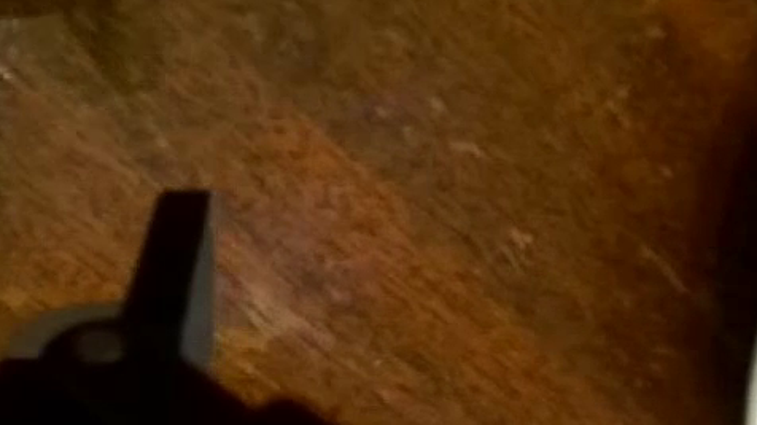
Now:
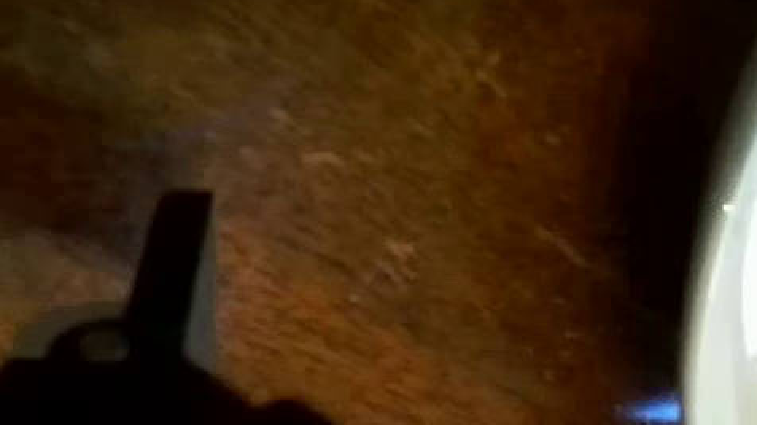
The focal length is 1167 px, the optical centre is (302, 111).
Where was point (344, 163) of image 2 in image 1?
[483, 155]
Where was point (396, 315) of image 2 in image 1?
[509, 295]
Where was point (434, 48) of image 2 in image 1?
[573, 74]
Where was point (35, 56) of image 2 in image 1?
[260, 24]
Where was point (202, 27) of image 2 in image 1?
[387, 24]
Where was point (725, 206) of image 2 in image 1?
out of view
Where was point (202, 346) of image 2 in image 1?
on the gripper
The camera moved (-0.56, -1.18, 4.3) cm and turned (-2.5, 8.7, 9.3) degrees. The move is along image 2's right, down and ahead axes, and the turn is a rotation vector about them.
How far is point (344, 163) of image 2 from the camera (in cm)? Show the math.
Same point in image 1: (483, 155)
Lens distortion: small
With the camera's turn undone = (483, 155) rotated by (2.5, -8.7, -9.3) degrees = (306, 89)
Parallax in y = 89 - 163 = -74 px
Pixels from centre = 89 - 111 = -22 px
Depth = (focal length * move down - pixels from centre * move ahead) / parallax = (1167 * (-1.18) - (-22) * 4.3) / (-74) = (-1377.06 - (-94.6)) / (-74) = -1282.46 / (-74) = 17.3 cm
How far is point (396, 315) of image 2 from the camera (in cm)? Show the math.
Same point in image 1: (509, 295)
Lens distortion: small
With the camera's turn undone = (509, 295) rotated by (2.5, -8.7, -9.3) degrees = (352, 220)
Parallax in y = 220 - 315 = -95 px
Pixels from centre = 220 - 111 = 109 px
Depth = (focal length * move down - pixels from centre * move ahead) / parallax = (1167 * (-1.18) - 109 * 4.3) / (-95) = (-1377.06 - 468.7) / (-95) = -1845.76 / (-95) = 19.4 cm
